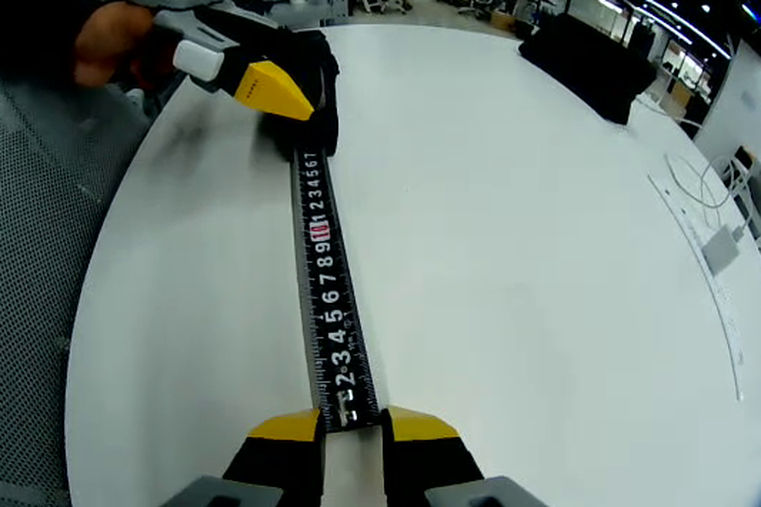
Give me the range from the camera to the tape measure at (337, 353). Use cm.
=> 12.8
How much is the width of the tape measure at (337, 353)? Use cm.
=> 2.5
